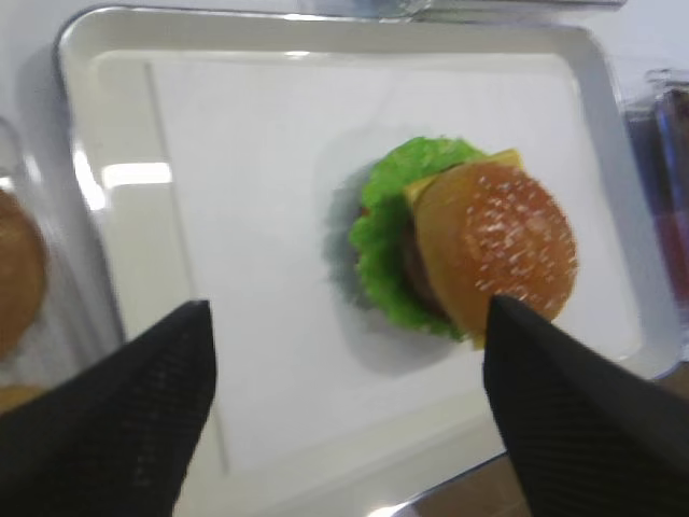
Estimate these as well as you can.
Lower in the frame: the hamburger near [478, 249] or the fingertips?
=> the fingertips
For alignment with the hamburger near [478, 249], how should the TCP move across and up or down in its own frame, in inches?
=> 2.4 inches to the right; 0.9 inches down
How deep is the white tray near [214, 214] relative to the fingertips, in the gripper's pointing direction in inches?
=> 5.5 inches
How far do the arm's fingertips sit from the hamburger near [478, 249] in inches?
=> 5.2 inches
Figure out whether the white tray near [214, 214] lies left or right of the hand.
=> left
